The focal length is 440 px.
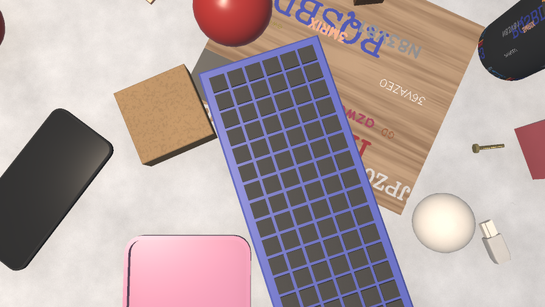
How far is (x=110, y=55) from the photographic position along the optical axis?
1.516ft

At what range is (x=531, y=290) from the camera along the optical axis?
438 millimetres

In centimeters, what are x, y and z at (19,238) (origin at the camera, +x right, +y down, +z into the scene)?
(-25.3, 8.5, 43.6)

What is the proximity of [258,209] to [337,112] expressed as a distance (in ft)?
0.41

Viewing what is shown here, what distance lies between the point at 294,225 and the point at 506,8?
0.32m

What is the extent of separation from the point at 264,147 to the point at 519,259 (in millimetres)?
282

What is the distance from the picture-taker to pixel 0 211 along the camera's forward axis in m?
0.44

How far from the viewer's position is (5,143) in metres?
0.45

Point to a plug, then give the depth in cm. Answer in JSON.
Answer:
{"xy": [494, 243], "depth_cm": 43.0}

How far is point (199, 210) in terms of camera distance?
44.7 cm

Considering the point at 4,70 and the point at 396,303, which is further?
the point at 4,70

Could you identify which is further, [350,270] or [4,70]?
[4,70]

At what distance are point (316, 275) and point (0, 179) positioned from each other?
0.33 metres

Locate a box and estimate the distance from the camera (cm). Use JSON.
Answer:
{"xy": [165, 116], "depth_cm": 42.2}

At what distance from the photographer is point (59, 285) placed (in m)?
0.44

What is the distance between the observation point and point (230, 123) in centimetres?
43.7

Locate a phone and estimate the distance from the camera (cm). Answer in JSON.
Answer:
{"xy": [47, 184], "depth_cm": 44.1}

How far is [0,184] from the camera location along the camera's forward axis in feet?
1.45

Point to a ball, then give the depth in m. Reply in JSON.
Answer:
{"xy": [443, 222], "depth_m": 0.390}

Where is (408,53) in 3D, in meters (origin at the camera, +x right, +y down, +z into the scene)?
(0.144, -0.106, 0.461)
